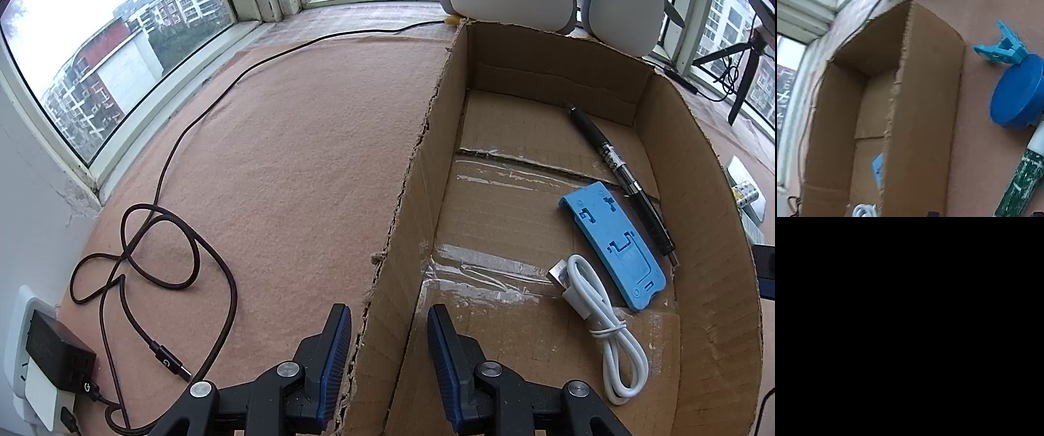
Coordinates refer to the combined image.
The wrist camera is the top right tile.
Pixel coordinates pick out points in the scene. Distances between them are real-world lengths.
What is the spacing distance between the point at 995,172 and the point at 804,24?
64.6 centimetres

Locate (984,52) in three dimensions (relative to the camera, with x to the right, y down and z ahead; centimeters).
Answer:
(5.1, -4.1, 17.4)

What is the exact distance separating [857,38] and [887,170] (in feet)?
0.534

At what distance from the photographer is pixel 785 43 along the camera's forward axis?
0.639m

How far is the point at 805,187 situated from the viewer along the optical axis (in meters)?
0.263

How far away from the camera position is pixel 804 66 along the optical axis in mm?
644

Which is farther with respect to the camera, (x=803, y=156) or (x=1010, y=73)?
(x=803, y=156)

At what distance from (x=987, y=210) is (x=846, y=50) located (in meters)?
0.222

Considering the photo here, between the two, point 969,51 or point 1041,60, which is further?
point 969,51

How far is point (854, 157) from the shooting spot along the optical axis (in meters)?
0.302

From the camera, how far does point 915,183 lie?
0.152m

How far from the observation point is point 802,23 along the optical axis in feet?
2.039

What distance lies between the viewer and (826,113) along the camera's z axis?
29.3 cm

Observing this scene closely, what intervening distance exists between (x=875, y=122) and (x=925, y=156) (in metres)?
0.127

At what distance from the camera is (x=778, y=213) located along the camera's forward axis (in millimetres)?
507

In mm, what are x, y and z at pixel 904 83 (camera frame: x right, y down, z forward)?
(-4, -15, 154)

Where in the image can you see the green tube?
(1019, 186)

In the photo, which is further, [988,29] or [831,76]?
[831,76]
